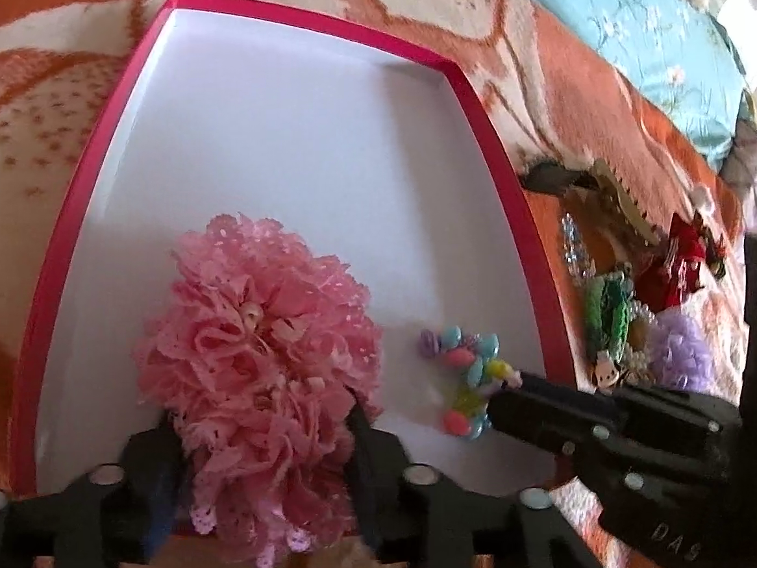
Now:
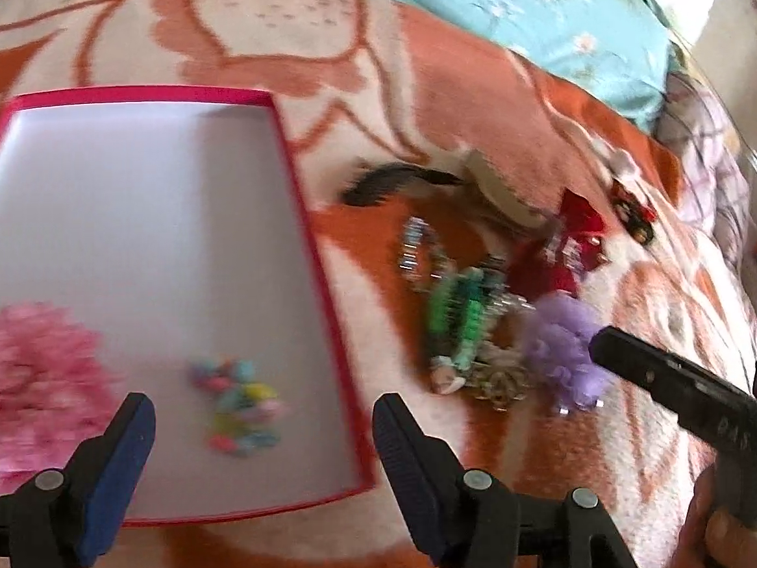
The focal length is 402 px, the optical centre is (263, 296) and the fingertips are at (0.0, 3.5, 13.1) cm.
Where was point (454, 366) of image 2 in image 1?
[614, 362]
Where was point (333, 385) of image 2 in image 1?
[549, 367]
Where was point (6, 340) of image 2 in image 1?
[230, 266]
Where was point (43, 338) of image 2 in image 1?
[290, 270]
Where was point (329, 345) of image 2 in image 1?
[545, 325]
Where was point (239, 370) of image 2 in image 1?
[477, 342]
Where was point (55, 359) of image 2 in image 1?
[313, 299]
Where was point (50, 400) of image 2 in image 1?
[311, 354]
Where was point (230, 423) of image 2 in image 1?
[471, 402]
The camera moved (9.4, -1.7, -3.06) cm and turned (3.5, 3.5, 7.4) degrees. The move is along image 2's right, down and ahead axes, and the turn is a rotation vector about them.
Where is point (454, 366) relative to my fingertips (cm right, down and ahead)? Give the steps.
Same point in image 1: (614, 362)
Lens distortion: too large to triangulate
Depth by eye ≈ 21.2 cm
Right of the camera ≈ 11.1 cm
Down from the camera ≈ 4.1 cm
From the fingertips = (right, down, depth) − fingertips = (11.1, 4.1, 21.2) − (0.0, 3.5, 13.1) = (11.1, 0.6, 8.1) cm
Between the fingers? no
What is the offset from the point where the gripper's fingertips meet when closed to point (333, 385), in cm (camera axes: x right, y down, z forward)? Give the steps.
Same point in image 1: (549, 367)
Lens distortion: too large to triangulate
Depth by eye ≈ 18.9 cm
Right of the camera ≈ 3.4 cm
Down from the camera ≈ 4.3 cm
From the fingertips = (right, down, depth) − fingertips = (3.4, 4.3, 18.9) − (0.0, 3.5, 13.1) = (3.4, 0.8, 5.8) cm
Between the fingers? no
